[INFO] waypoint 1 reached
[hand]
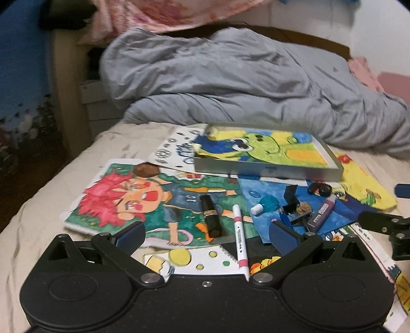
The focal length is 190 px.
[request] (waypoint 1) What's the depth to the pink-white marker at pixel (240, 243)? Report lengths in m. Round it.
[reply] 0.25 m
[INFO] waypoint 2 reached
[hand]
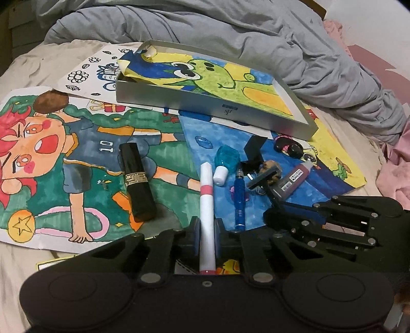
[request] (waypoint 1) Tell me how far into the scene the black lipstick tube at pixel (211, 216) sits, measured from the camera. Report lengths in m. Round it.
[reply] 0.28 m
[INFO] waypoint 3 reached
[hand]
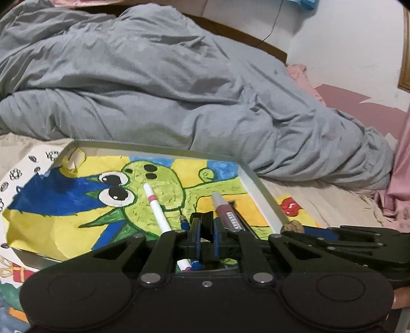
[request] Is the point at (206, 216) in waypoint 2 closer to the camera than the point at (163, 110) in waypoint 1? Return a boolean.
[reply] true
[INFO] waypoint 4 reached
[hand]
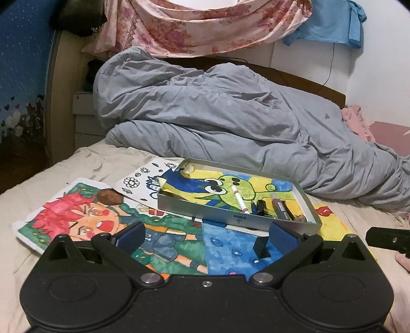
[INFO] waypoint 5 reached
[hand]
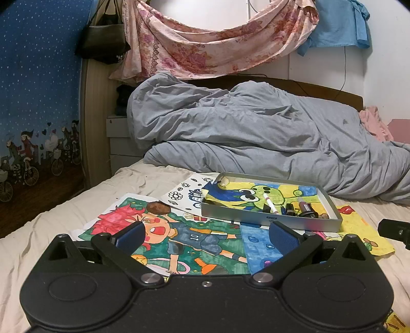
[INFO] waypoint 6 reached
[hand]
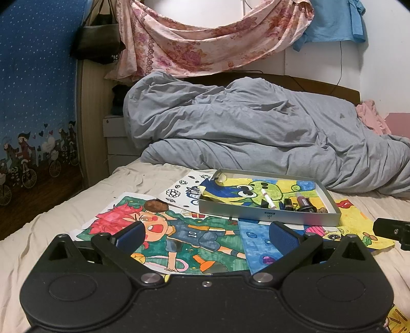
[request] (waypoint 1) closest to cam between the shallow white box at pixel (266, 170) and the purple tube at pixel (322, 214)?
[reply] the purple tube
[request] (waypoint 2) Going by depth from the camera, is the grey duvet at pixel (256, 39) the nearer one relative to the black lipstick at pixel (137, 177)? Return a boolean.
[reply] false
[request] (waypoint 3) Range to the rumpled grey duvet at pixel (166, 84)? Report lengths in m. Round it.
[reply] 0.36 m
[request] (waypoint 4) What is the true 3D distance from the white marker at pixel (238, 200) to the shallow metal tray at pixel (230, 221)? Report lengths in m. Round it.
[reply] 0.09 m
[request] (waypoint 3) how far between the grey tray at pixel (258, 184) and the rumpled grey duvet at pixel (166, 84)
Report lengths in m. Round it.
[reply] 0.27 m
